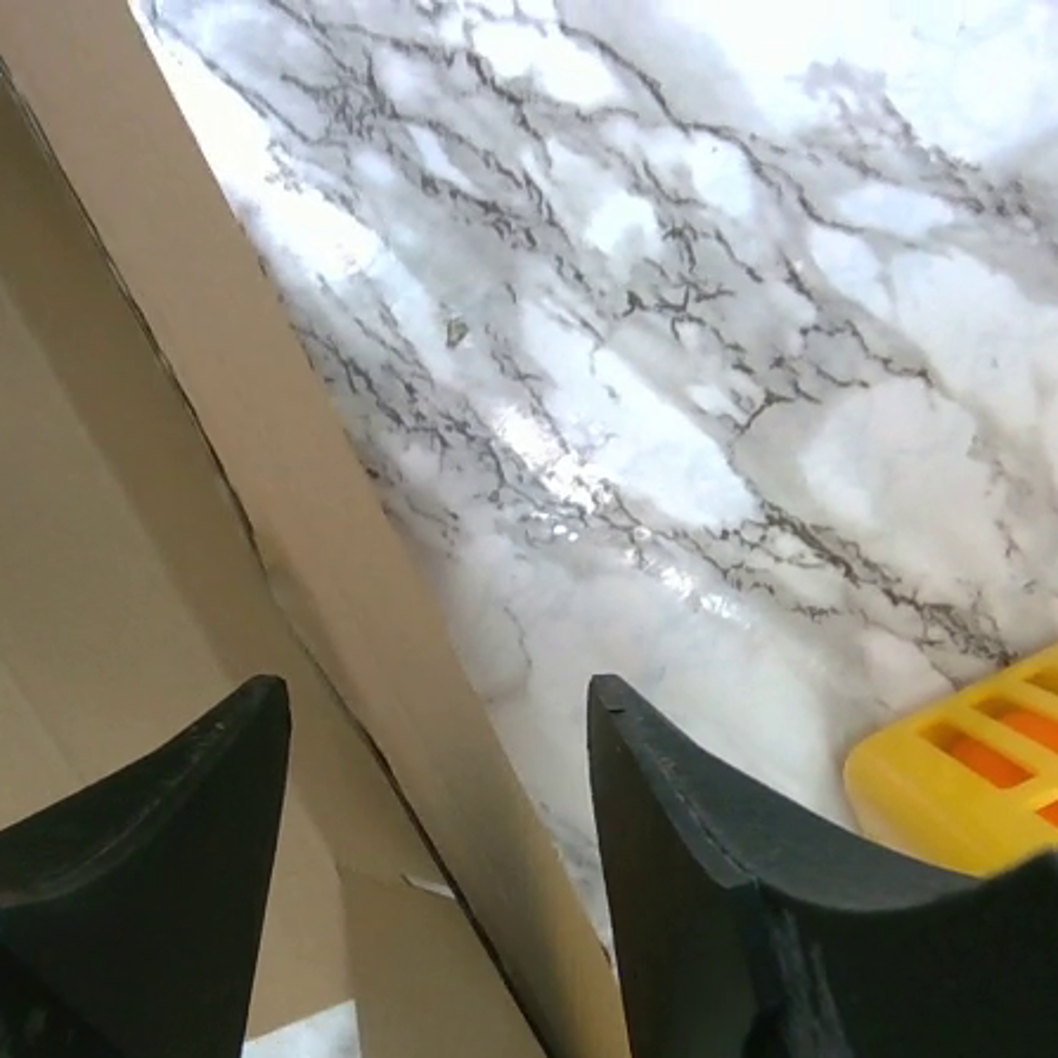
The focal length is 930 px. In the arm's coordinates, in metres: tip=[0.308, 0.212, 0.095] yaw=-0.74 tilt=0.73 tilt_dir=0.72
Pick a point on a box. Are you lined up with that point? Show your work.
Box: at (43, 495)
Going straight down, the gripper lands at: (415, 607)
Gap right in the picture ≈ -0.084 m
Gap up in the picture ≈ 0.028 m
Picture right, in the arm's axes = (cos(yaw), sin(yaw)) = (cos(-0.74), sin(-0.74)) = (0.738, -0.674)
Picture up, in the arm's axes = (-sin(yaw), cos(yaw)) = (0.674, 0.738)
Move = gap right * picture right + gap up * picture up = -0.084 * (0.738, -0.674) + 0.028 * (0.674, 0.738) = (-0.043, 0.077) m
Target = tip + move = (0.308, 0.212) + (-0.043, 0.077) = (0.265, 0.289) m
Distance to move = sqrt((-0.043)^2 + 0.077^2) = 0.088 m
Lined up (within 0.02 m)? 0.088 >= 0.02, so no
